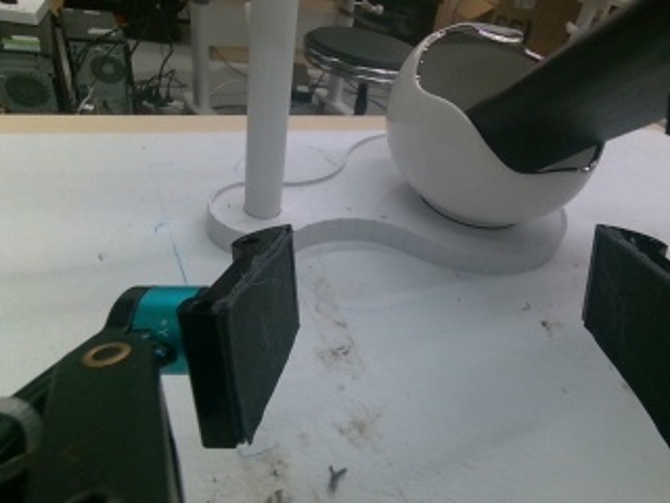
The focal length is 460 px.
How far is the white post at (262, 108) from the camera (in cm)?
22.4
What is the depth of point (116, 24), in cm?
139.8
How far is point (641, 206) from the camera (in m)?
0.419
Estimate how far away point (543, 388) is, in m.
0.217
